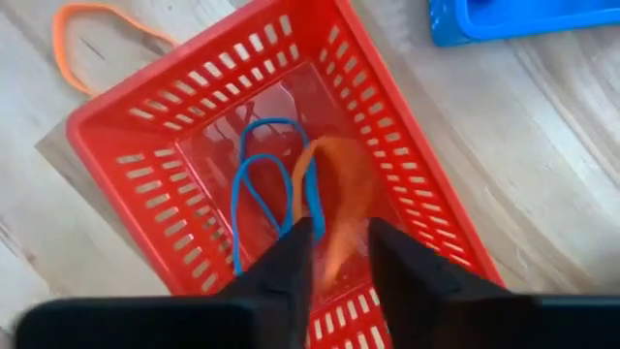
Viewed in portrait after a clockwise quarter-turn, does the blue basket @ (468, 20) lie toward the bottom or top? -> bottom
For the quickest grab of the blue basket @ (468, 20), should the gripper parked at the right or left edge of the picture be used? -> right
